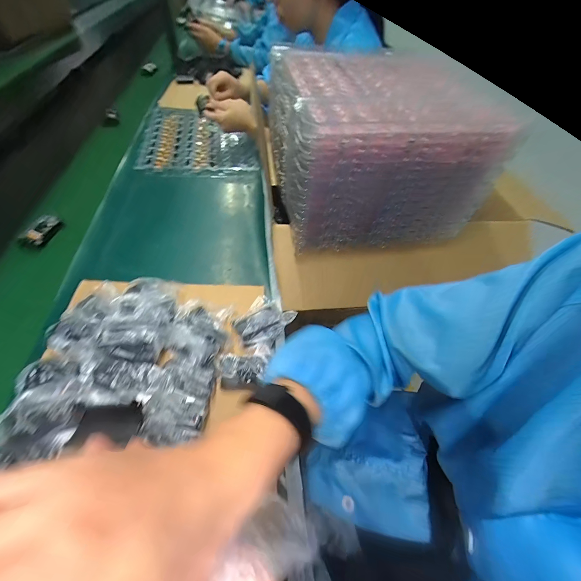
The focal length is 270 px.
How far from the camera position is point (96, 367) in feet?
1.121

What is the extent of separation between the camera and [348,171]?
35.2 cm

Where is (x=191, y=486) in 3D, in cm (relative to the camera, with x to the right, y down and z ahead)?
(-5.4, 10.7, 14.6)

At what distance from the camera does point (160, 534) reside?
12.4 cm

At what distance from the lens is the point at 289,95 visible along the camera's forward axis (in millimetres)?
381

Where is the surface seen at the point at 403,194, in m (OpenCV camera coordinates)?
(0.165, -0.141, 0.391)

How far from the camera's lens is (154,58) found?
1.094m

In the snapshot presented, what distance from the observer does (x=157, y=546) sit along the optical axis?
0.121m

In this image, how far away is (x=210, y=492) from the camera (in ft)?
0.487

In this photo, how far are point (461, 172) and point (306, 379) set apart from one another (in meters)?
0.364

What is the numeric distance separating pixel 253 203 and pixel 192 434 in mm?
488

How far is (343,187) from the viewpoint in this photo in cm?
36.8

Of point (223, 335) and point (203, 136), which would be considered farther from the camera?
point (203, 136)

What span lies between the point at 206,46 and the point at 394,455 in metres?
1.713

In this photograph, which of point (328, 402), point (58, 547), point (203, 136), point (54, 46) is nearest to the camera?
point (58, 547)

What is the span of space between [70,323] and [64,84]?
1.203 metres

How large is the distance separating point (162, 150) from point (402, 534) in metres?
0.930

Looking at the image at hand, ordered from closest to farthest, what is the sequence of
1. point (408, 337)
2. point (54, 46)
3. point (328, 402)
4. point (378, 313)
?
1. point (328, 402)
2. point (408, 337)
3. point (378, 313)
4. point (54, 46)

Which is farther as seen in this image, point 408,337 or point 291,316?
point 291,316

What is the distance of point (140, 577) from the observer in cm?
11.3

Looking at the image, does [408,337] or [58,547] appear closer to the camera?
[58,547]

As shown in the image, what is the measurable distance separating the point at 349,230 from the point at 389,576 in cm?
46.7

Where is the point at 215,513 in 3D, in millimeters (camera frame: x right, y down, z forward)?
(-42, 123, 147)
